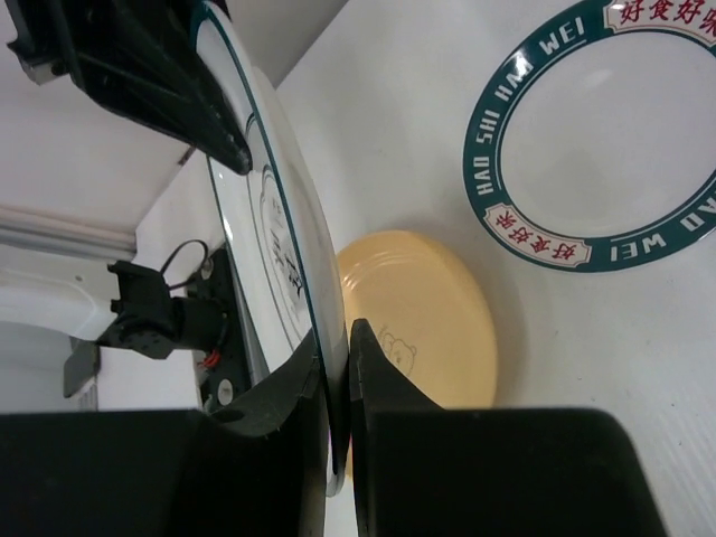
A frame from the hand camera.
the surface at column 261, row 405 z distance from camera:
8 cm
the surface at column 40, row 241 distance to camera:
71 cm
the surface at column 209, row 87 camera distance:
18 cm
greater camera distance (the surface at column 187, row 312, the surface at column 509, row 358):
The surface at column 187, row 312
